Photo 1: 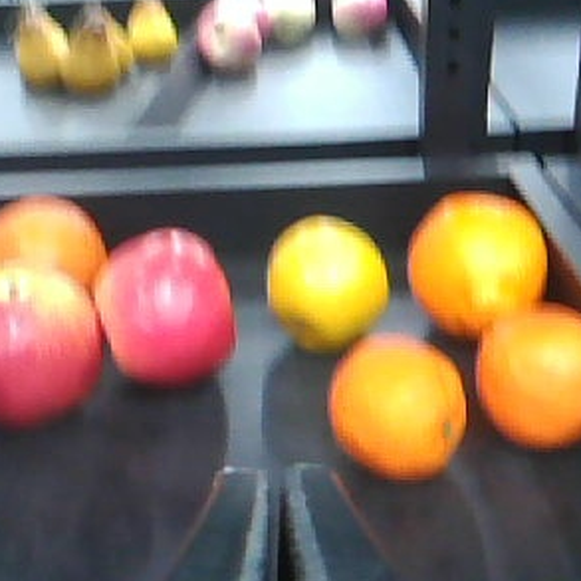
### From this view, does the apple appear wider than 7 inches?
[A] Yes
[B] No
B

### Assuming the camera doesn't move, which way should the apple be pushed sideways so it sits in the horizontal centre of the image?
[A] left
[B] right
B

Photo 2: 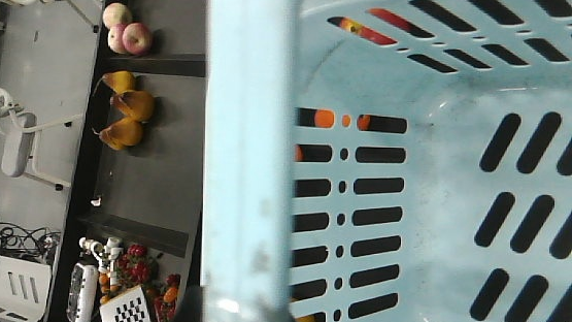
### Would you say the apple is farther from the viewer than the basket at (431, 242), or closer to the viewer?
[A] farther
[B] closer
A

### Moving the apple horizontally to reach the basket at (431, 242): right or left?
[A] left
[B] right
B

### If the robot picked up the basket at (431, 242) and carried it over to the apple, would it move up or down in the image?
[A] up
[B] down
A

